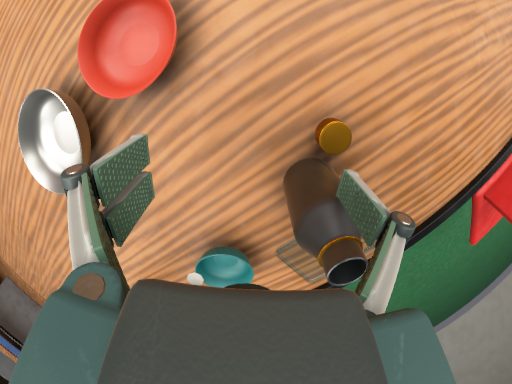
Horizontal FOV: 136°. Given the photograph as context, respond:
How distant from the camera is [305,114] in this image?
0.261 metres

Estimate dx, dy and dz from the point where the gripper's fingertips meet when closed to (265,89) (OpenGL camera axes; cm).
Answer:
(2.0, 11.1, -7.0)

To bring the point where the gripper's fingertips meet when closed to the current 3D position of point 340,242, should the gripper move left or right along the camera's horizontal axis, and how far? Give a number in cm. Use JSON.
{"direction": "right", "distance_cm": 8.2}

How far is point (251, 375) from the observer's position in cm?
1.5

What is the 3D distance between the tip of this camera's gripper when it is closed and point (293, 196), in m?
0.089

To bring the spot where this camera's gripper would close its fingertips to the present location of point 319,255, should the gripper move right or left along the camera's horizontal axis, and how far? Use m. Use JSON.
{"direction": "right", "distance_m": 0.067}

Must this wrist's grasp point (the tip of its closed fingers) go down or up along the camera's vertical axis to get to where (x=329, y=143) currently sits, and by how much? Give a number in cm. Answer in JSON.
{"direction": "up", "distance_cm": 4.7}

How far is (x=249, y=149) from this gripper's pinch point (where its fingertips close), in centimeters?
11.9

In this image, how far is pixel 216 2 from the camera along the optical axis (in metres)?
0.184

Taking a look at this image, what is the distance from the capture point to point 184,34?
204mm

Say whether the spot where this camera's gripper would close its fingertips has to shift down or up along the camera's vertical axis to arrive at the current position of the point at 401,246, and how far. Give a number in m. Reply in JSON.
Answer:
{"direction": "down", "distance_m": 0.046}

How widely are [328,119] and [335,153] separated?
46 mm

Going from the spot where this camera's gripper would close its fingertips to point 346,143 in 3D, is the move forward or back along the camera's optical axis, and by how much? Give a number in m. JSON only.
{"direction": "forward", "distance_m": 0.084}

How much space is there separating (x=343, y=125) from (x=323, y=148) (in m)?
0.040

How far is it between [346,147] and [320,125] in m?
0.045

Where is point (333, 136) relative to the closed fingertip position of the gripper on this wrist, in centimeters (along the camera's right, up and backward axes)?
(10.6, 5.5, -7.9)

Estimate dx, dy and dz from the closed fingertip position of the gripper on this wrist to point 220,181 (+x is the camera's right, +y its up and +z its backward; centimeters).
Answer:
(-4.3, 0.0, -13.5)

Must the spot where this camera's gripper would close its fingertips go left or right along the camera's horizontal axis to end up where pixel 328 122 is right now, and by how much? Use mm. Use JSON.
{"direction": "right", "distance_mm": 99}

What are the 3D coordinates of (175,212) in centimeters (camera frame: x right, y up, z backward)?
(-13.3, -3.4, -33.8)

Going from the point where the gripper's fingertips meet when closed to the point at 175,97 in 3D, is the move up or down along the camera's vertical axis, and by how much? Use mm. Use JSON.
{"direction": "up", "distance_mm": 107}
